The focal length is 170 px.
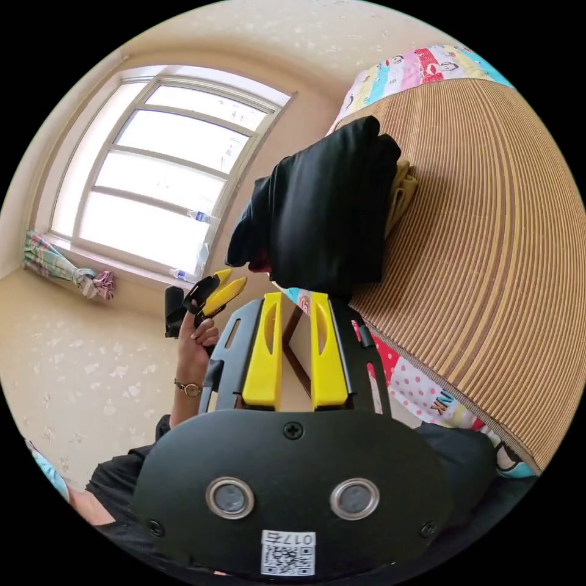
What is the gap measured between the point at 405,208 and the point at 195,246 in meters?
1.311

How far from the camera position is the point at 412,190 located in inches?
9.39

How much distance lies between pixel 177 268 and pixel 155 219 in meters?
0.423

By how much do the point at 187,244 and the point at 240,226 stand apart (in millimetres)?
1009

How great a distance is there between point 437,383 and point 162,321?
1.499 meters

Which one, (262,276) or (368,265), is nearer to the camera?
(368,265)

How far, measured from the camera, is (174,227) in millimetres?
1022

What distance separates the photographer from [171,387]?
0.677 metres

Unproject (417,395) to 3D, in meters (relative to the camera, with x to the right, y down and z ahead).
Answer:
(0.184, 0.142, 0.191)

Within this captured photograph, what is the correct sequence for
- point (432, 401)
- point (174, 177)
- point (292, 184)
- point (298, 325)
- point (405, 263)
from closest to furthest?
point (432, 401) → point (405, 263) → point (292, 184) → point (174, 177) → point (298, 325)

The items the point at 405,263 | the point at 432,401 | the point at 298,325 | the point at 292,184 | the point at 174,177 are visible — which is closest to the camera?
the point at 432,401

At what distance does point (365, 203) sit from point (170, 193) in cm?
140.0

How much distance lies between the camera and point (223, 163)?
0.988 meters

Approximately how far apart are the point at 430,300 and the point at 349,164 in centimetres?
23.8

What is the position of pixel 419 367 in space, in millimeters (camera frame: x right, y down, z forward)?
(174, 93, 188)

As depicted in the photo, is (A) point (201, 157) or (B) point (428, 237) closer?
(B) point (428, 237)

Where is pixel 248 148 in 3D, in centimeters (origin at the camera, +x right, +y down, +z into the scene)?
(-35.2, -116.0, 97.5)

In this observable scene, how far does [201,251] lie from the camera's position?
113.7cm

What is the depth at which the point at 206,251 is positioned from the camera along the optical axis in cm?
112.8

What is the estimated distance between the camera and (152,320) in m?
1.015

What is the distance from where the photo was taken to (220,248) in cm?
109.2

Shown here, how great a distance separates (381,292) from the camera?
0.903 feet

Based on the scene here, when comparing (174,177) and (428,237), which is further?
(174,177)
